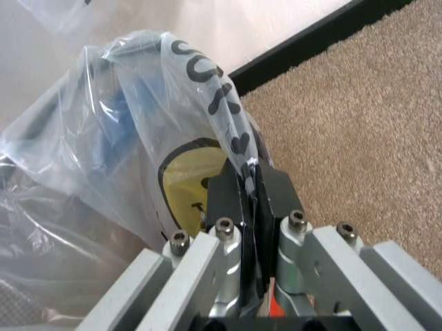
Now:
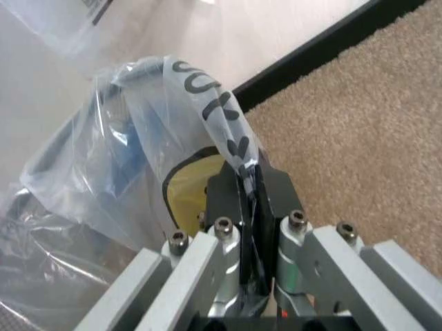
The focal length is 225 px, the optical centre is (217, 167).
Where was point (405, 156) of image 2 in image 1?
[382, 149]
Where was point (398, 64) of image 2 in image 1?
[382, 61]
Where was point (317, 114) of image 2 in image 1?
[304, 105]
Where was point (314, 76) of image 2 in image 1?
[304, 68]
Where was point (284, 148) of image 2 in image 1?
[272, 136]
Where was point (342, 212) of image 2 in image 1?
[323, 199]
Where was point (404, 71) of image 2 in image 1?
[387, 68]
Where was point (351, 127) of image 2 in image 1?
[335, 119]
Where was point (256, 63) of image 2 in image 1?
[247, 51]
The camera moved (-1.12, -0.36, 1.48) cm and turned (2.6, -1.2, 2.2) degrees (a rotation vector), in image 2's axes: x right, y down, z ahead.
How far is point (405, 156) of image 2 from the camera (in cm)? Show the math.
Same point in image 1: (382, 149)
Lens distortion: small
Without the rotation = (382, 149) rotated by (-2.6, 1.2, -2.2) degrees = (388, 153)
Disparity in x = 388 - 405 = -17 px
Pixels from centre = 388 - 217 = 171 px
Depth = (focal length · move right - pixels from centre · move ahead) / disparity = (225 · (-1.12) - 171 · 1.48) / (-17) = (-252 - 253.08) / (-17) = -505.08 / (-17) = 29.7 cm
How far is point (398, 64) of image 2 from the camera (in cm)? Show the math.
Same point in image 1: (382, 61)
Lens distortion: small, but non-square pixels can throw off triangulation
Depth by eye ≈ 34.3 cm
